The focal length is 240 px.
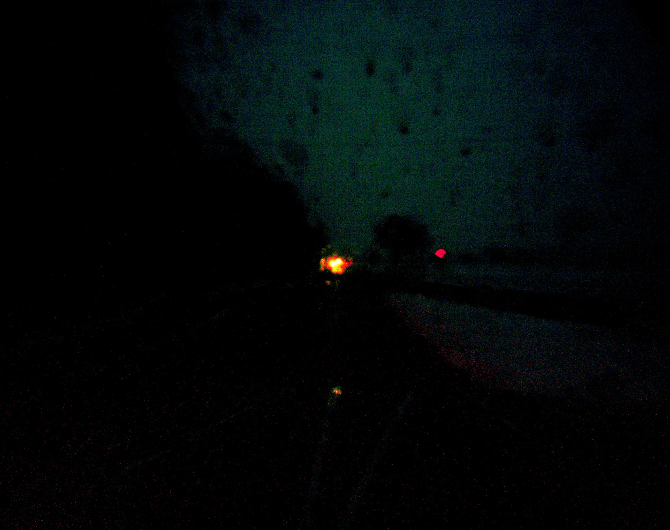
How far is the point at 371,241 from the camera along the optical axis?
44.8m

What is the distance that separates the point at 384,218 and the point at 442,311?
34.7m

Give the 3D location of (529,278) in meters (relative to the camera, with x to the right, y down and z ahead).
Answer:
(12.79, 0.73, 15.57)

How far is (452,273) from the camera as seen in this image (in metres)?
22.5

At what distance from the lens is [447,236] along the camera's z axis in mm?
18703

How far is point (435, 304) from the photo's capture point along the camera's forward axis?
27.4 feet

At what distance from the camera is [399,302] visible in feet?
29.6

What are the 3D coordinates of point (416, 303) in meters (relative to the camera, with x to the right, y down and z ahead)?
(2.95, 1.32, 8.68)

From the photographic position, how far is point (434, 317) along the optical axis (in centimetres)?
636

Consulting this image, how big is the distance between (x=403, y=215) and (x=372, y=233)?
12.7 m

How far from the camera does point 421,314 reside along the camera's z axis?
6971mm

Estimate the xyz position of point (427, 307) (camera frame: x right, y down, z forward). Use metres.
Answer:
(3.05, 1.32, 7.83)

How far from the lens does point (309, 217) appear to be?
4755 centimetres

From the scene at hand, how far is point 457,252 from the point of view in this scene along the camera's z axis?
18.4m
